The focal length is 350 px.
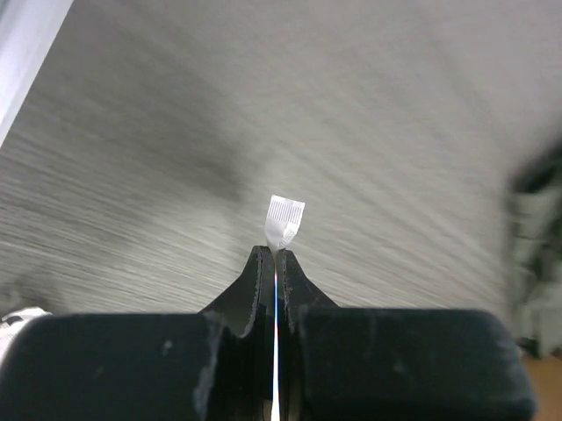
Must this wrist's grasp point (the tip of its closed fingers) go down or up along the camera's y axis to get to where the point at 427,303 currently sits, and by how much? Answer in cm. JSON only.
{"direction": "down", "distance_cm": 5.5}

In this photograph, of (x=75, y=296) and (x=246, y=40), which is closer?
(x=246, y=40)

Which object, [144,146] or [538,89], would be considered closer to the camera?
[144,146]

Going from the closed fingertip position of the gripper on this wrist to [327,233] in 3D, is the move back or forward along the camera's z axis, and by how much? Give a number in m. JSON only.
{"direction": "forward", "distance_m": 0.050}

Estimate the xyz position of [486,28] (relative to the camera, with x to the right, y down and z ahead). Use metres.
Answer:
(0.103, -0.093, 0.173)

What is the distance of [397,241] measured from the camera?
225mm

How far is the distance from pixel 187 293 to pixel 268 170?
0.078 metres

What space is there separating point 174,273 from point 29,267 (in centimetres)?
6.1

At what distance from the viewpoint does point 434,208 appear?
0.732ft

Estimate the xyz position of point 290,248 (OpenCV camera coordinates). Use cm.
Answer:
(0.5, 2.0, 19.4)

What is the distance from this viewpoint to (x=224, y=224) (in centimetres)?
17.1

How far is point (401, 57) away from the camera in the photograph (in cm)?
16.3

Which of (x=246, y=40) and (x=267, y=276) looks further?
(x=246, y=40)

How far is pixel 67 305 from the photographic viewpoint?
0.159 meters

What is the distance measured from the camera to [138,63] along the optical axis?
125mm

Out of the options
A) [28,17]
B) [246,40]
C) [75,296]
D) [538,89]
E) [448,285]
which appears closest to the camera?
[28,17]

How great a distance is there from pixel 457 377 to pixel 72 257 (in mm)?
161

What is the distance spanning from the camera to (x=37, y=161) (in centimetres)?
12.8

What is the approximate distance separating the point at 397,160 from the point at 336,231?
5.2cm

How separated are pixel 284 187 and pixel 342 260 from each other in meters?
0.069

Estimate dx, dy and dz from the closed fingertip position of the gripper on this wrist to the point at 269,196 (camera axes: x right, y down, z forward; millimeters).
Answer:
(-3, -26, 24)

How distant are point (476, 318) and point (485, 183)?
231 mm

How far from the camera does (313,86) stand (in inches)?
6.06

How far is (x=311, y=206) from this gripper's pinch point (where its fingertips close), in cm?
4.6

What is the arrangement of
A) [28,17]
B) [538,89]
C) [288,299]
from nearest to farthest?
[288,299]
[28,17]
[538,89]

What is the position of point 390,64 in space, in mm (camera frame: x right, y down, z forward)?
(52, -70, 163)

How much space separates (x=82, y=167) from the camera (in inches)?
5.30
